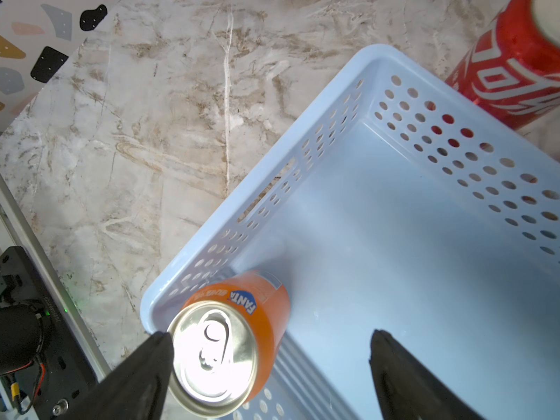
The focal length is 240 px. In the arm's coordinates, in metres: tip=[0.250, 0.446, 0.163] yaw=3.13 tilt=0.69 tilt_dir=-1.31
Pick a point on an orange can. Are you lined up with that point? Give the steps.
Orange can: pixel (226, 330)
Spot straight below the gripper: (303, 294)
Offset right in the picture ≈ -0.032 m
Offset up in the picture ≈ -0.004 m
Picture right, in the arm's axes = (cos(yaw), sin(yaw)) = (cos(3.13), sin(3.13)) = (-1.000, 0.012)
Picture up, in the arm's axes = (-sin(yaw), cos(yaw)) = (-0.012, -1.000)
Move = offset right × picture right + offset up × picture up = -0.032 × (-1.000, 0.012) + (-0.004) × (-0.012, -1.000) = (0.032, 0.004) m
Goal = tip + move = (0.250, 0.446) + (0.032, 0.004) = (0.282, 0.450) m
Length of the move = √(0.032² + 0.004²) = 0.032 m
Lined up (within 0.02 m)? 0.032 ≥ 0.02, so no
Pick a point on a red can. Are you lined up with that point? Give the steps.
Red can: pixel (541, 56)
Spot straight below the gripper: (303, 294)
Offset right in the picture ≈ 0.135 m
Offset up in the picture ≈ 0.129 m
Picture right, in the arm's axes = (cos(yaw), sin(yaw)) = (cos(3.13), sin(3.13)) = (-1.000, 0.012)
Picture up, in the arm's axes = (-sin(yaw), cos(yaw)) = (-0.012, -1.000)
Move = offset right × picture right + offset up × picture up = 0.135 × (-1.000, 0.012) + 0.129 × (-0.012, -1.000) = (-0.137, -0.127) m
Goal = tip + move = (0.250, 0.446) + (-0.137, -0.127) = (0.113, 0.319) m
Length of the move = √((-0.137)² + (-0.127)²) = 0.187 m
Lined up (within 0.02 m)? 0.187 ≥ 0.02, so no
